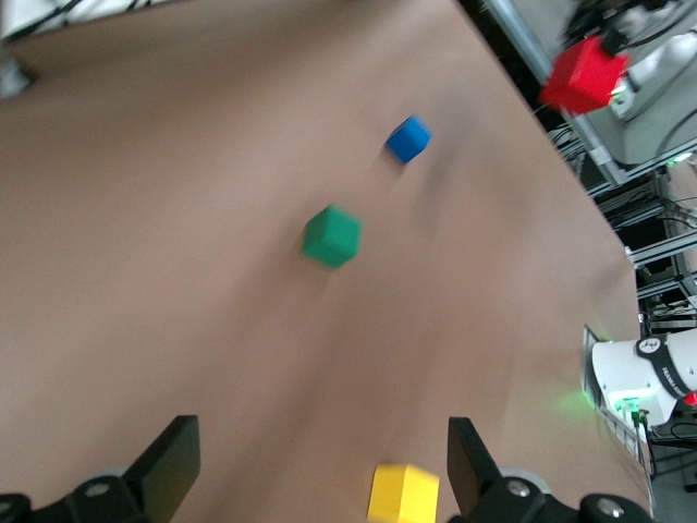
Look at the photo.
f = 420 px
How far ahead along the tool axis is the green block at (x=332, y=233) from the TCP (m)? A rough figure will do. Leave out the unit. 0.34
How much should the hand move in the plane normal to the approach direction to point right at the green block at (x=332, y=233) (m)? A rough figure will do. 0.01 to the left; 0.07 up
